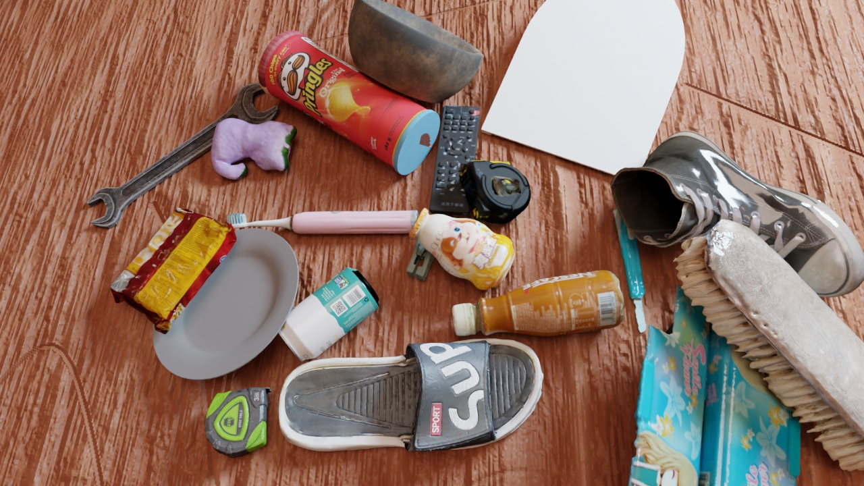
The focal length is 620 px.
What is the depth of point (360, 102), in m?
0.695
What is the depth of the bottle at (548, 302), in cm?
62.6
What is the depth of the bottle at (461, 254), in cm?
65.0
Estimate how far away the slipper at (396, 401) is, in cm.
60.0
